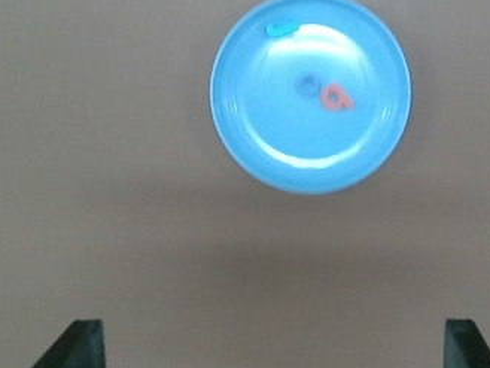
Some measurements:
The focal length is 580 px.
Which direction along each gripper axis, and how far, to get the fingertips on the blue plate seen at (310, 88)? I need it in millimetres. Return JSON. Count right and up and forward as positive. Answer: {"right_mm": 7, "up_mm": 50, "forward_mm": 430}
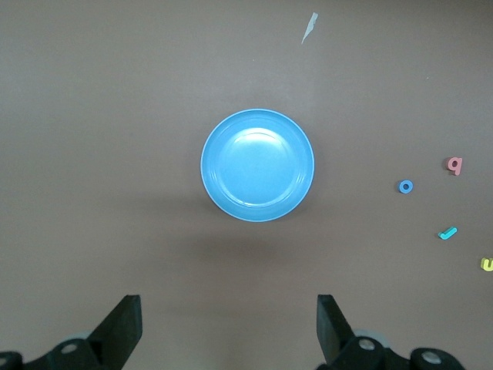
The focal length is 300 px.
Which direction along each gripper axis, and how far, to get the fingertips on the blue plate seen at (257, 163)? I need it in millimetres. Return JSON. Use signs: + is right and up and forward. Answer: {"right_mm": 25, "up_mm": 73, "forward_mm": 383}
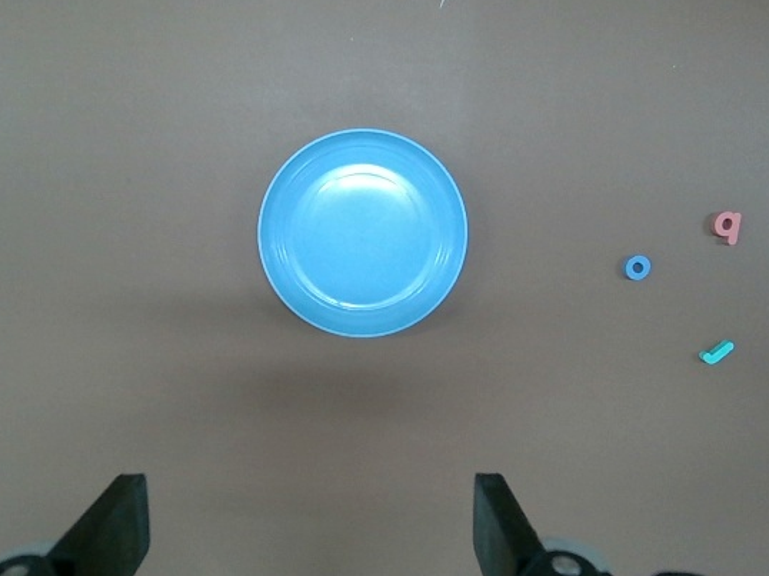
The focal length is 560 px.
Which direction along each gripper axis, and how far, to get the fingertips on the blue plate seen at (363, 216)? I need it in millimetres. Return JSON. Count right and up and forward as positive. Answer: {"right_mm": 25, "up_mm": 87, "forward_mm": 385}
